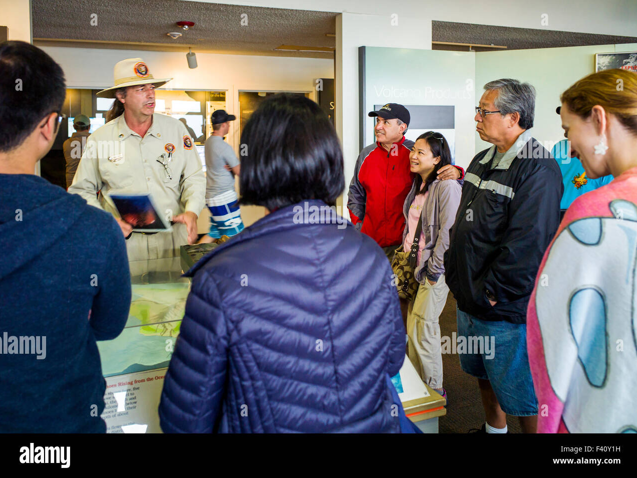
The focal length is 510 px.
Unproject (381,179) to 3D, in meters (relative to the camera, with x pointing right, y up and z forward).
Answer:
(0.44, 0.42, 3.60)

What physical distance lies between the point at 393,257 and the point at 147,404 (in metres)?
2.21

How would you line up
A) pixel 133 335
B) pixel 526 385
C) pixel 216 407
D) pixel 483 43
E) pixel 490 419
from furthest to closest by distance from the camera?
pixel 483 43 → pixel 490 419 → pixel 526 385 → pixel 133 335 → pixel 216 407

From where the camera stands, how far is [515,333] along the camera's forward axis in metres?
2.12

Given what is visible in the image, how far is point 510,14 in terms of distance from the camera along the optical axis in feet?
19.3

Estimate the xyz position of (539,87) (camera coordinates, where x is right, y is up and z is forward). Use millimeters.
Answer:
(2662, 1828, 6199)

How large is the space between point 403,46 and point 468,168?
351cm

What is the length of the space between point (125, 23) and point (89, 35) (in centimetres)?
94

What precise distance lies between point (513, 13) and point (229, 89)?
13.7 ft

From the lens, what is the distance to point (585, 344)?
115 centimetres

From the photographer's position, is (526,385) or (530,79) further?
(530,79)

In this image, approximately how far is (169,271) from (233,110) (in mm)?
6114

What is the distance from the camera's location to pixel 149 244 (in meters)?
2.94

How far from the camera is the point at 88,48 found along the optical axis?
7177 mm

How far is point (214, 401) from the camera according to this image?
1003 mm

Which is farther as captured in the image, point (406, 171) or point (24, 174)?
point (406, 171)

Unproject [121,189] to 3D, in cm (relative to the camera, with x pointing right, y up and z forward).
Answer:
(-109, 27, 284)

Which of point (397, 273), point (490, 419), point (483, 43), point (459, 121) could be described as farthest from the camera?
point (483, 43)

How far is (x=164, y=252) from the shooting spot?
118 inches

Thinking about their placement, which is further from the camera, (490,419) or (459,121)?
(459,121)

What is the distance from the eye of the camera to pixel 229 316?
0.96 metres

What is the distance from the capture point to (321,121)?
3.65ft

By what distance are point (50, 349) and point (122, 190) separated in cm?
191
